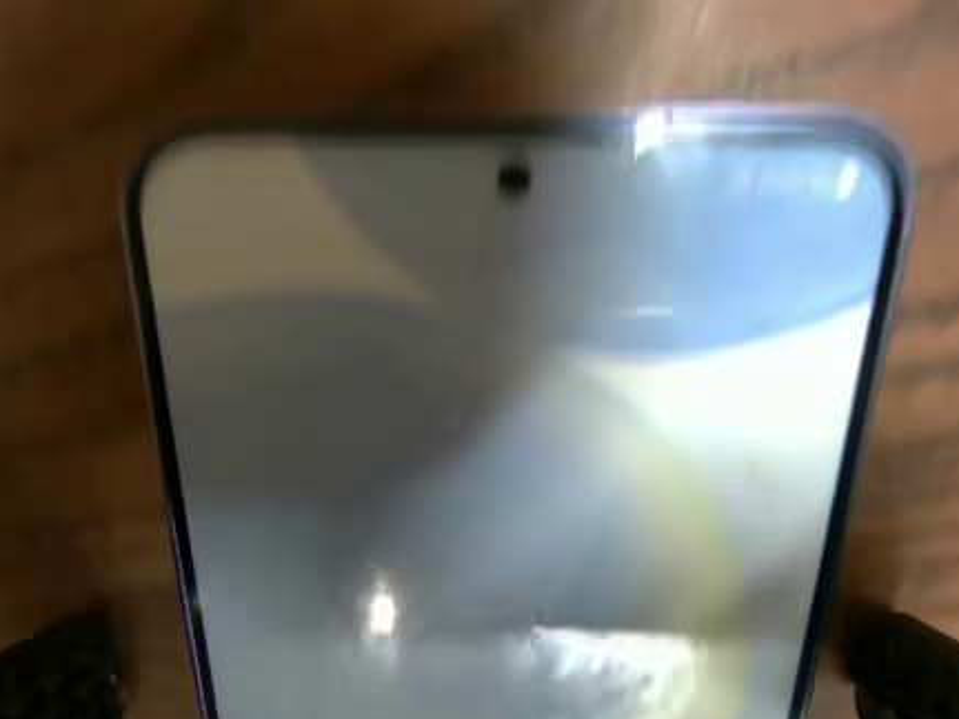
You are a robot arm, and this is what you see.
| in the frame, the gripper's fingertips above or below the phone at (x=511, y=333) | below |
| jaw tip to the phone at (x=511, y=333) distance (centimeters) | 4.6 |
